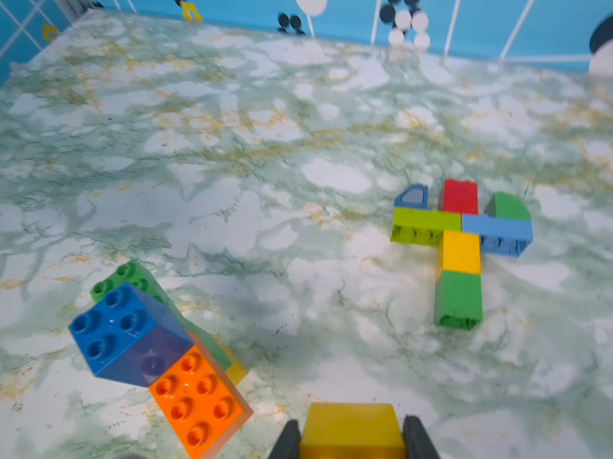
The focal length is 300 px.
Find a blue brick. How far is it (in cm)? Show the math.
Location: (130, 336)
Opposite edges: (99, 301), (159, 376)
Size in pixels = sqrt((159 - 99)**2 + (376 - 301)**2) = 96 px
Actual size ~ 4.7 cm
Depth = focal length * actual size / size in pixels = 300 * 4.7 / 96 = 14.7 cm
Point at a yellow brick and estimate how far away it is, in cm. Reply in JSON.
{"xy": [351, 449], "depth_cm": 8.5}
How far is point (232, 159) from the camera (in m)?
0.377
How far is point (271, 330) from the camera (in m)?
0.278
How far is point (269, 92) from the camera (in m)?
0.435
